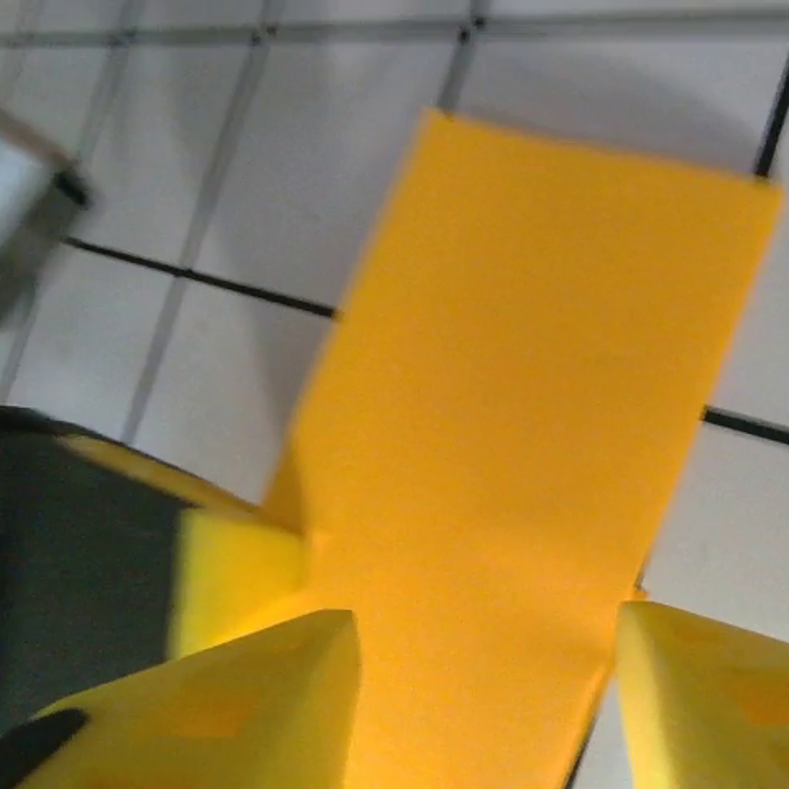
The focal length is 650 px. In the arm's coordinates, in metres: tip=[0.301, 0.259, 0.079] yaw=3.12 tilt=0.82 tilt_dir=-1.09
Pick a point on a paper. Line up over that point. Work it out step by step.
Paper: pixel (554, 347)
Going straight down, the gripper lands at: (621, 606)
Offset right in the image ≈ -0.012 m
Offset up in the image ≈ 0.065 m
Image right, in the arm's axes = (cos(yaw), sin(yaw)) = (cos(3.12), sin(3.12)) = (-1.000, 0.022)
Image up, in the arm's axes = (-sin(yaw), cos(yaw)) = (-0.022, -1.000)
Move = offset right · image right + offset up · image up = -0.012 · (-1.000, 0.022) + 0.065 · (-0.022, -1.000) = (0.011, -0.065) m
Goal = tip + move = (0.301, 0.259) + (0.011, -0.065) = (0.312, 0.194) m
Distance to move = √(0.011² + (-0.065)²) = 0.066 m
Lined up to begin with (within 0.02 m)? 0.066 ≥ 0.02, so no
